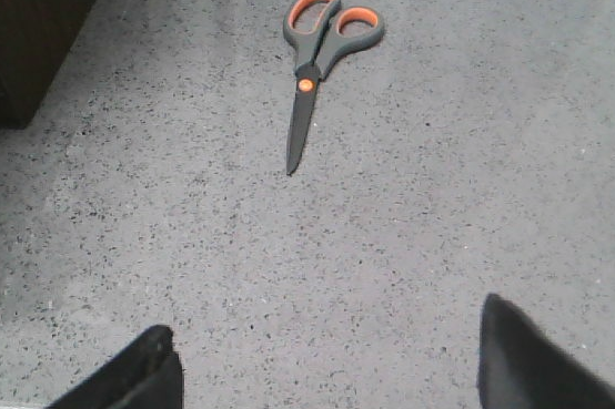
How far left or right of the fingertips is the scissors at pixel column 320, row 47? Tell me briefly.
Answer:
0.008 m to the left.
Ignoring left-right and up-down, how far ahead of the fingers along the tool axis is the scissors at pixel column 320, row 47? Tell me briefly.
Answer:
About 0.348 m.
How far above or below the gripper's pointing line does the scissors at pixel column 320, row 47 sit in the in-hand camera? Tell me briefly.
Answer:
It's 0.041 m up.
